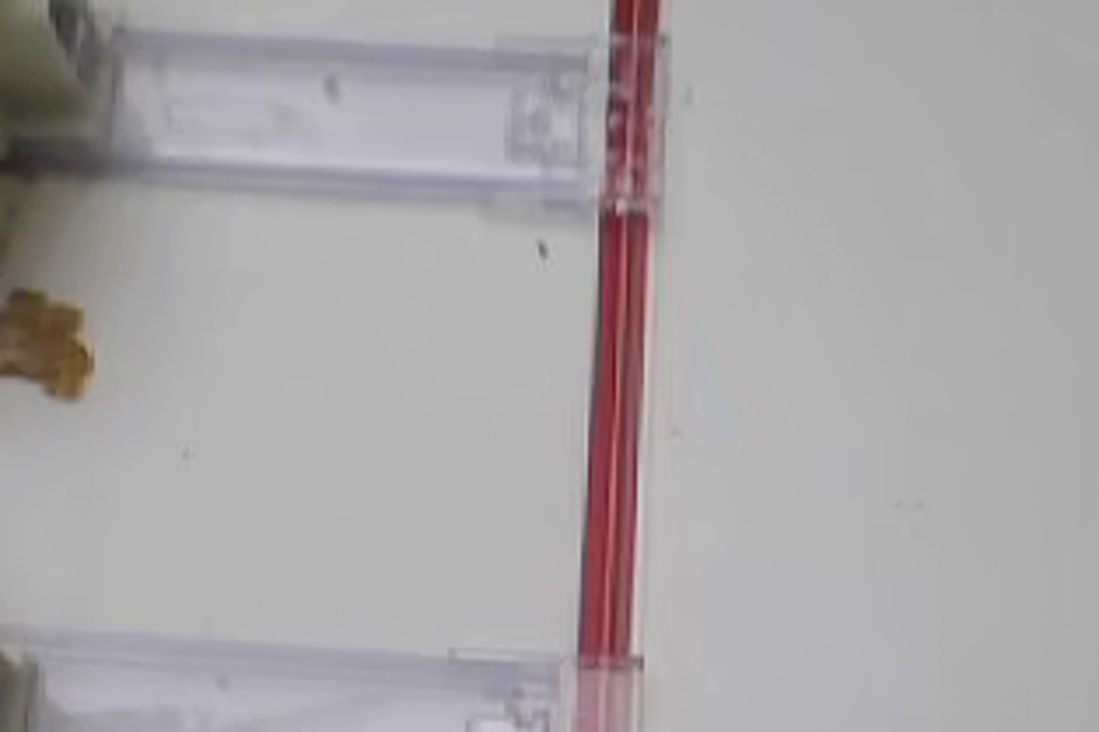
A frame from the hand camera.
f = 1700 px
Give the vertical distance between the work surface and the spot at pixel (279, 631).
0.0cm.
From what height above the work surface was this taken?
31.7cm.
